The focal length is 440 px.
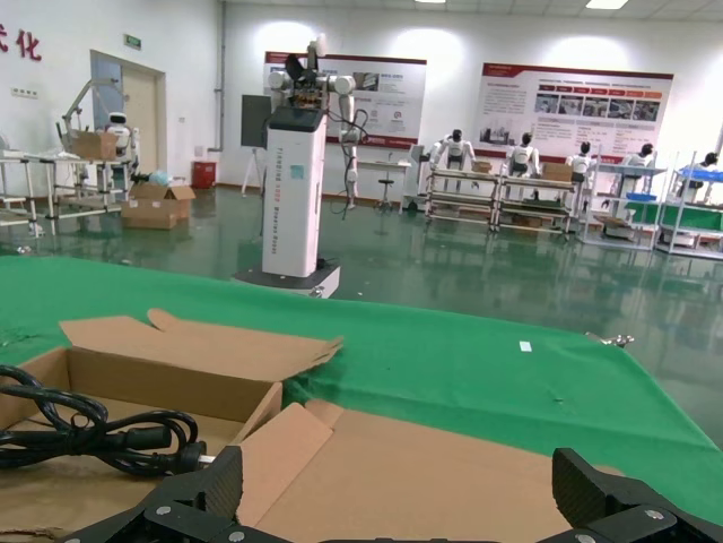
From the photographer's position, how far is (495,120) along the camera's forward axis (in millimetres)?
6259

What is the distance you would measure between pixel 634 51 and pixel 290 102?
548.7cm

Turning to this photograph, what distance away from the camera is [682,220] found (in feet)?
17.00

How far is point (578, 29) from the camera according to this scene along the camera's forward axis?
5828mm

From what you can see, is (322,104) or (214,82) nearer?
(322,104)

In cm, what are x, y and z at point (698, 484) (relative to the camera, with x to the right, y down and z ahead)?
(31.9, 20.0, 41.7)

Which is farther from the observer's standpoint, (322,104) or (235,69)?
(235,69)

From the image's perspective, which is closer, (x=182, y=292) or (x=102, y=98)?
(x=182, y=292)

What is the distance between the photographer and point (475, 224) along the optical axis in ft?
19.80

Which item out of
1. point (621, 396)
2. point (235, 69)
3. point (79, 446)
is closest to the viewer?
point (79, 446)

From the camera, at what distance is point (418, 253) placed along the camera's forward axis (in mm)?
4507

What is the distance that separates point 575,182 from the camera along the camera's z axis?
18.510 ft

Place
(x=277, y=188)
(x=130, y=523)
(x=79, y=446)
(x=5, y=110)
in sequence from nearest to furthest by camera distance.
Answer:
(x=130, y=523) → (x=79, y=446) → (x=277, y=188) → (x=5, y=110)

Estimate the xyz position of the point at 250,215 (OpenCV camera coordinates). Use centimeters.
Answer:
(-147.6, -76.1, 575.0)

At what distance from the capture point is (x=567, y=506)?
5.41 inches

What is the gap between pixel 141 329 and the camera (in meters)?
0.60

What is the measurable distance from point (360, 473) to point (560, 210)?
6057 millimetres

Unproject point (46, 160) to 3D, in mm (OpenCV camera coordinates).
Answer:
(-2999, -1078, 4139)

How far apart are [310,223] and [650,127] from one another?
560.6cm

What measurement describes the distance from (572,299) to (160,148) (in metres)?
5.75

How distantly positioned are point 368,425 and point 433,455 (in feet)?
0.25

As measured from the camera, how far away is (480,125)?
632.2 centimetres

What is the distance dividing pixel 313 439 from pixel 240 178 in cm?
719.7
